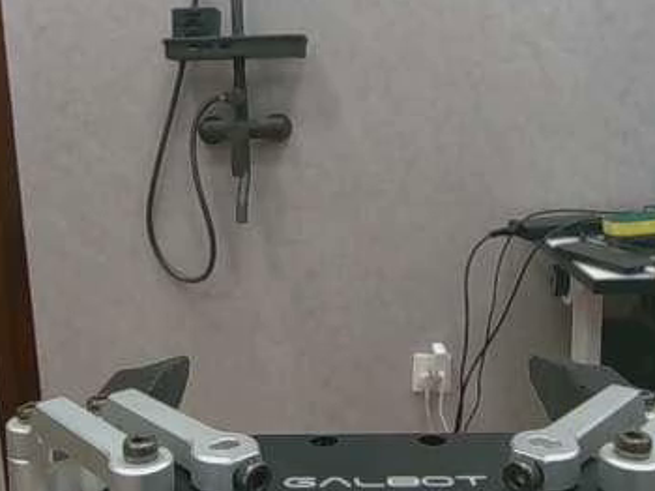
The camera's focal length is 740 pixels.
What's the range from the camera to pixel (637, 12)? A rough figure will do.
149 cm

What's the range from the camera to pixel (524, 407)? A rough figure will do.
167 cm

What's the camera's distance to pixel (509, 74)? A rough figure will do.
153 cm

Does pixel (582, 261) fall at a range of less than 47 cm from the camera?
No

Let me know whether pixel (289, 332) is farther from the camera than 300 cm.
No

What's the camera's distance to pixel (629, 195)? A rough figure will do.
158 cm

